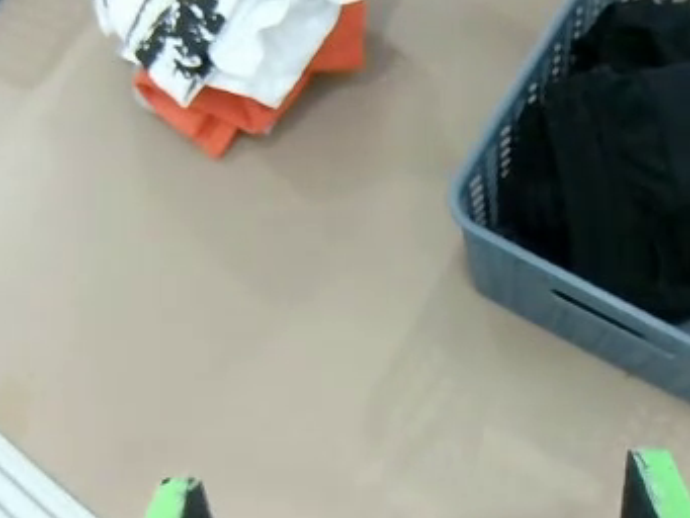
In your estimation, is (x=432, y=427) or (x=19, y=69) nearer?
(x=432, y=427)

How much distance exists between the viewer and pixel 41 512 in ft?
2.069

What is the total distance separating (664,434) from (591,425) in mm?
49

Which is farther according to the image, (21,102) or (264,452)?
(21,102)

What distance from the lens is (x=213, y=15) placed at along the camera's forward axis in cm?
46.4

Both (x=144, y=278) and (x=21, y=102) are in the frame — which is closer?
(x=144, y=278)

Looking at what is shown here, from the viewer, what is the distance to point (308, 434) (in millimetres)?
473

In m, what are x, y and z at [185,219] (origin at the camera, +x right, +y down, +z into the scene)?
(-0.120, -0.030, 0.543)

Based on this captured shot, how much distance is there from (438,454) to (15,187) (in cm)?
40.9

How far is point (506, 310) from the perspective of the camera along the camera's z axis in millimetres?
479

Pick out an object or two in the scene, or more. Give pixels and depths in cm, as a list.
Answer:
- bottoms [674, 177]: 35.5 cm

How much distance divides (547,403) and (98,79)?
0.454 metres

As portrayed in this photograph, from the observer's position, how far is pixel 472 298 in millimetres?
486

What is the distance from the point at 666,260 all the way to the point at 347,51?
10.84 inches

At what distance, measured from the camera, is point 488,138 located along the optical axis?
38.7 cm

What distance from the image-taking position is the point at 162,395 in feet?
1.634

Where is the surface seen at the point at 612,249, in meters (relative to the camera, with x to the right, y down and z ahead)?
(0.148, -0.006, 0.390)

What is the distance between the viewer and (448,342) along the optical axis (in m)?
0.479
